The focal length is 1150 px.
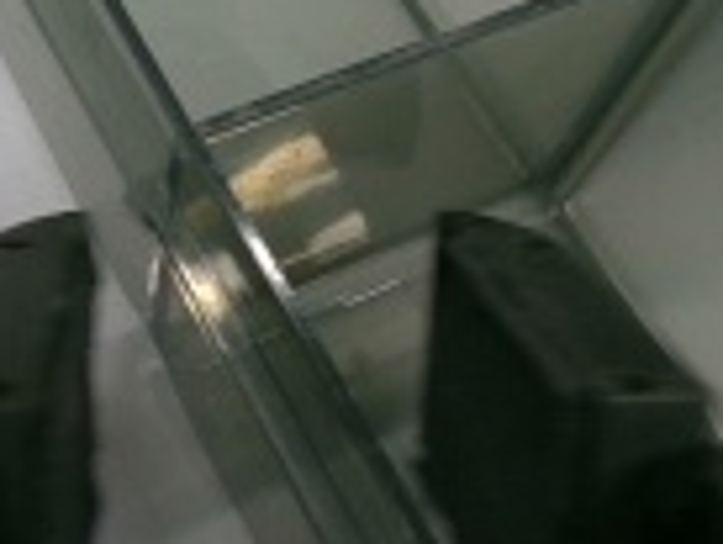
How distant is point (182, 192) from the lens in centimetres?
7.6

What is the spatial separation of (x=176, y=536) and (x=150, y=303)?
23mm

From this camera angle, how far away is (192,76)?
0.421ft

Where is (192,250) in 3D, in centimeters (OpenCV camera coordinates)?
(-1.2, -0.1, 7.8)

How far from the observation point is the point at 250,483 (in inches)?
4.14

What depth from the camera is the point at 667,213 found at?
116 mm

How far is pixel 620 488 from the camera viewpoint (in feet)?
0.24

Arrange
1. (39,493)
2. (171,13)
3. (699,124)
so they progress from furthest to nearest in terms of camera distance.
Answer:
(171,13) → (699,124) → (39,493)

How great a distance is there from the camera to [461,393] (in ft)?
0.28

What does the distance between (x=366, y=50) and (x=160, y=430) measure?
0.171 ft

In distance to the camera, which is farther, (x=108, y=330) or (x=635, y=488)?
(x=108, y=330)

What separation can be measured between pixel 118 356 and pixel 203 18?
43 mm

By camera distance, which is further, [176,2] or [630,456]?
[176,2]

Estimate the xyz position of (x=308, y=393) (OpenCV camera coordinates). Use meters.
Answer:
(-0.003, 0.008, 0.071)

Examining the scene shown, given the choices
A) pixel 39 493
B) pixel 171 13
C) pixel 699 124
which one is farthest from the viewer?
pixel 171 13

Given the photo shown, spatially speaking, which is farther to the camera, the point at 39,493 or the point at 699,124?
the point at 699,124

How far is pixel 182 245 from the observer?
80 millimetres

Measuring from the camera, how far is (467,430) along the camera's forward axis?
0.279ft

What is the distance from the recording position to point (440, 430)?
8.9cm

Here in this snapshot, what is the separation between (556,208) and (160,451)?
4.9cm

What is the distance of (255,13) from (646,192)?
49 mm

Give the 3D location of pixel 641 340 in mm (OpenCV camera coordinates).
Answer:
(18, 5, 79)
